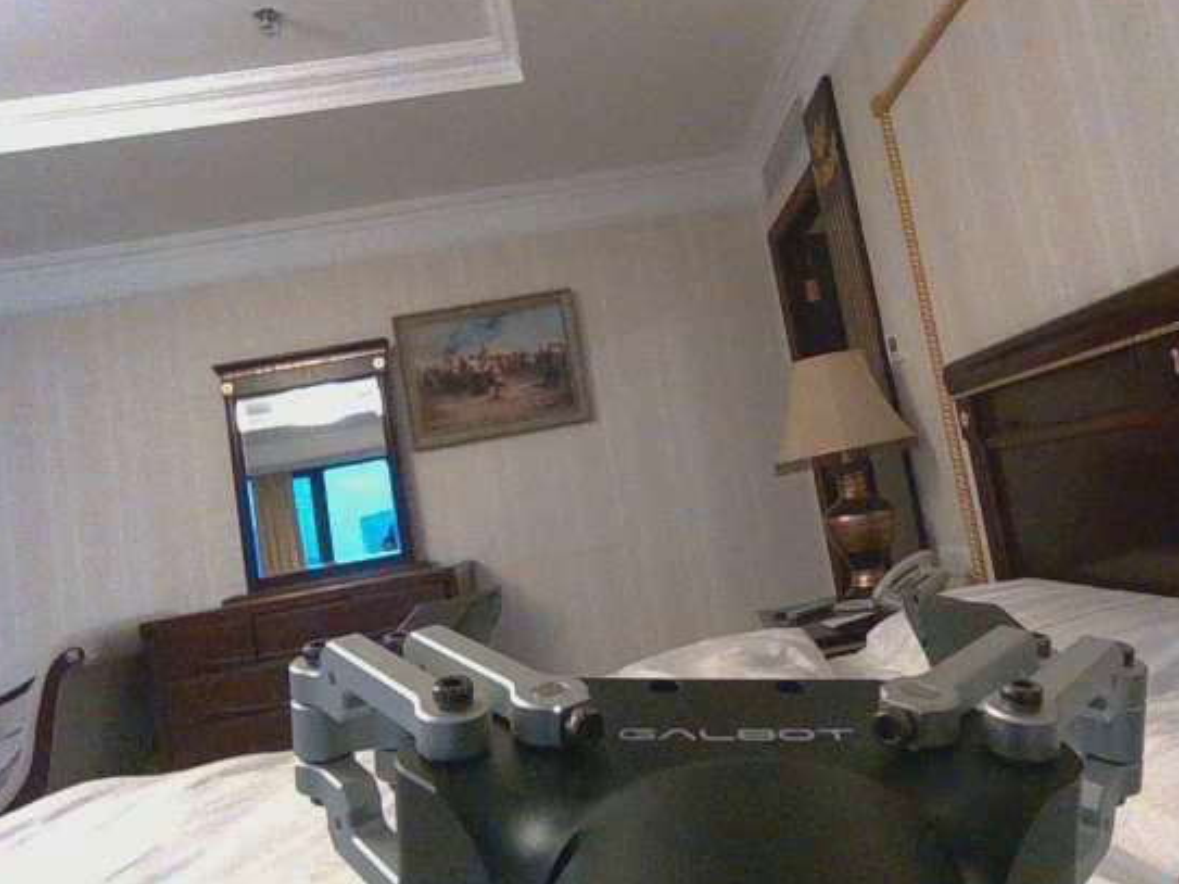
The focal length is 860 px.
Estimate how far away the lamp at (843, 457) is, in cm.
254.5
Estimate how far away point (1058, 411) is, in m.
1.685
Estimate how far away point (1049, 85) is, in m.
1.605
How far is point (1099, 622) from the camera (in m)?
1.304
